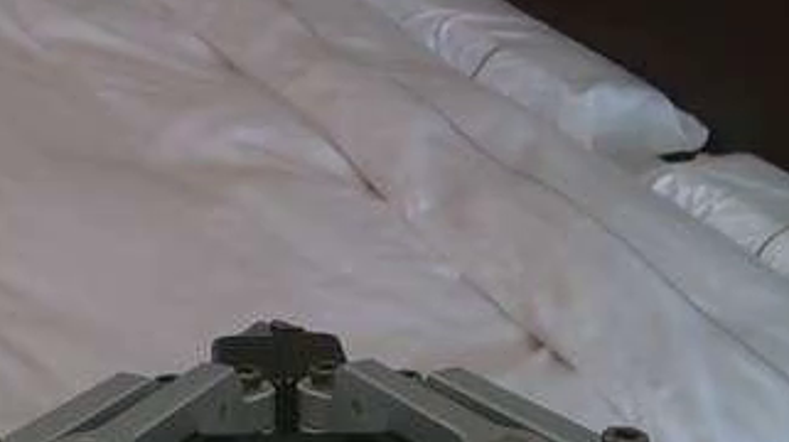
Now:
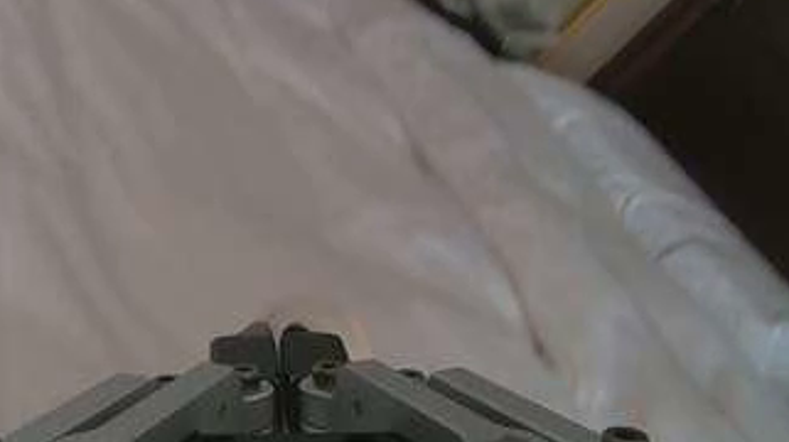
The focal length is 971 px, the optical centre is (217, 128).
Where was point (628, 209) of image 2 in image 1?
[439, 40]
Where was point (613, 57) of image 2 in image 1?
out of view
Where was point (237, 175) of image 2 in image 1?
[43, 136]
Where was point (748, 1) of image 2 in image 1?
out of view
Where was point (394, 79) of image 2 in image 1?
[184, 2]
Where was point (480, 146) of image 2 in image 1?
[274, 33]
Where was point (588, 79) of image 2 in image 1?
out of view
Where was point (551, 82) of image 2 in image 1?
out of view
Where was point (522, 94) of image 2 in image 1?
out of view
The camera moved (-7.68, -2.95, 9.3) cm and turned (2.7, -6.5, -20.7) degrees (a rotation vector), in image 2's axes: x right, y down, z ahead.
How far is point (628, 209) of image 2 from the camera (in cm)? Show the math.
Same point in image 1: (439, 40)
Lens distortion: small
Corrected for the turn = (439, 40) rotated by (-2.7, 6.5, 20.7) degrees = (565, 190)
Shift in x = 565 - 628 = -63 px
Pixels from centre = 565 - 217 = 348 px
Depth = (focal length * move right - pixels from centre * move ahead) / shift = (971 * (-7.68) - 348 * 9.3) / (-63) = (-7457.28 - 3236.4) / (-63) = -10693.68 / (-63) = 169.7 cm
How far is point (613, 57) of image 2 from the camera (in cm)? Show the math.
Same point in image 1: out of view, so can't triangulate
Depth by eye ~ 227.9 cm
